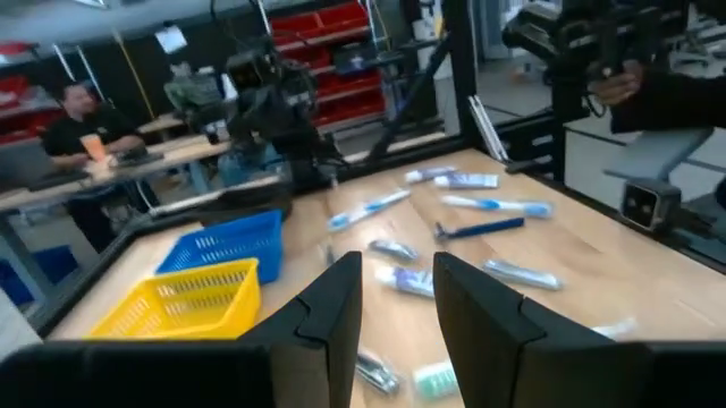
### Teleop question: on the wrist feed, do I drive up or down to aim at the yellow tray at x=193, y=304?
down

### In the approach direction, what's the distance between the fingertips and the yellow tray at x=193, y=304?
approximately 271mm

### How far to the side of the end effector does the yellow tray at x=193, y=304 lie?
left: 217mm

